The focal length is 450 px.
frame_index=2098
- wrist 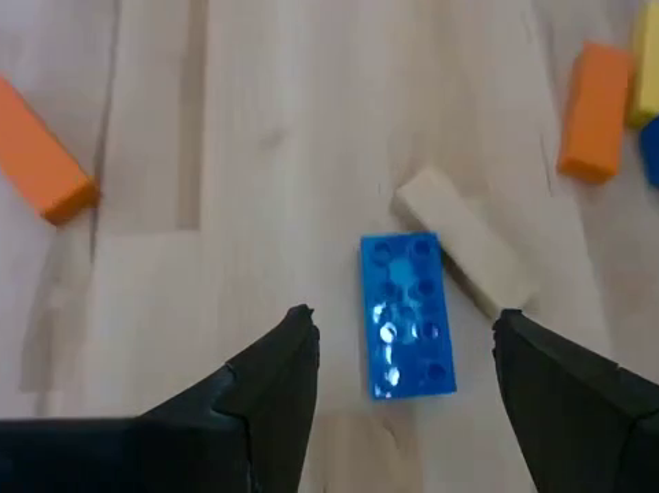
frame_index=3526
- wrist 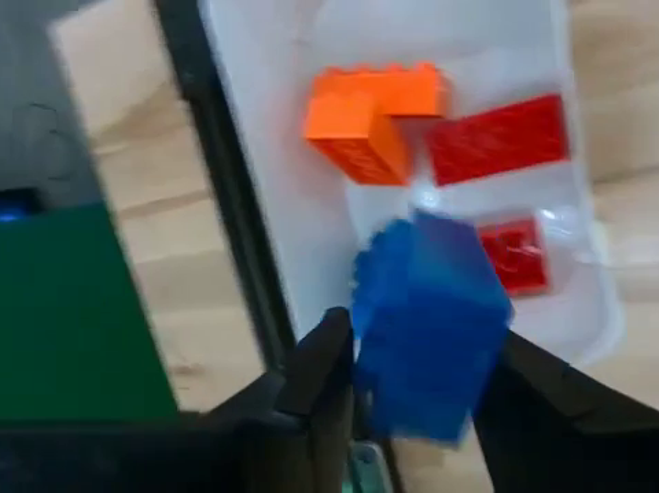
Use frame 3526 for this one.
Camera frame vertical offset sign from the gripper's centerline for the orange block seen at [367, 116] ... Up
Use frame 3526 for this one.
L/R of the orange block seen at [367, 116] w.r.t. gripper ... Left
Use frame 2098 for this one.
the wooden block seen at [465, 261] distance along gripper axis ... 82 mm
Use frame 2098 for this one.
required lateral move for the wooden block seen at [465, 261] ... Right
